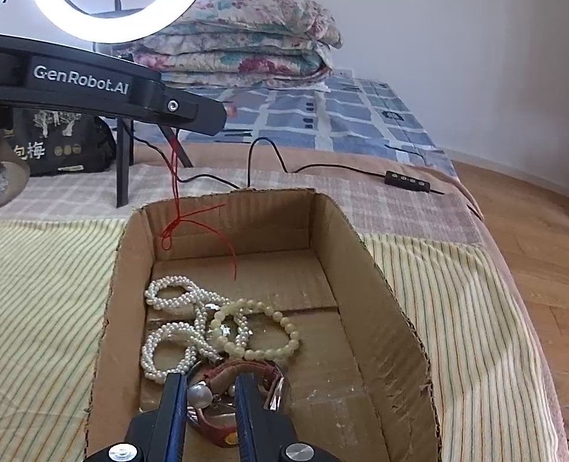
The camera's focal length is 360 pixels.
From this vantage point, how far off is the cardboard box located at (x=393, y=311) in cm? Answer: The depth is 21.3 centimeters.
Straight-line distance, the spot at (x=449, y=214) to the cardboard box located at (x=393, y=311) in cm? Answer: I'd say 28.1 centimeters.
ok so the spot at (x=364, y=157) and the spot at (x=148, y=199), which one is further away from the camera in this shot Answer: The spot at (x=364, y=157) is farther.
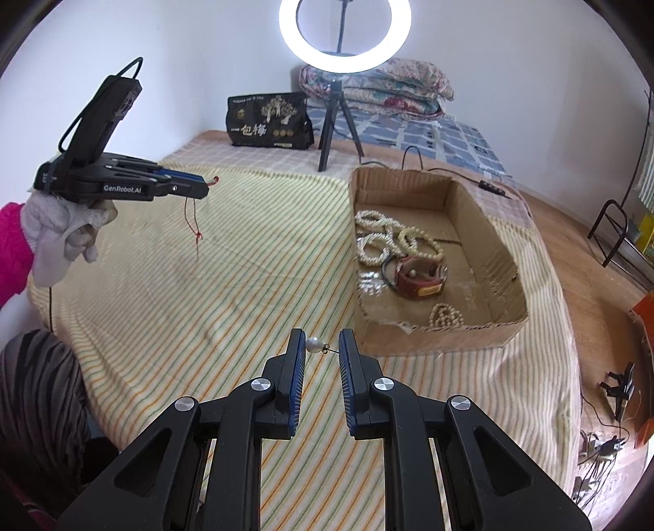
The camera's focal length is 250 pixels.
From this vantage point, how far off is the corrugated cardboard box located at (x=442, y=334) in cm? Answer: The depth is 17.0 centimeters.
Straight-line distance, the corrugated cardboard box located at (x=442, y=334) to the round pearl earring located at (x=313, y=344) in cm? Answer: I'd say 10.4 centimeters.
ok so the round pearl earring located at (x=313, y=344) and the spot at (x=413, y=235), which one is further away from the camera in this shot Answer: The spot at (x=413, y=235) is farther.
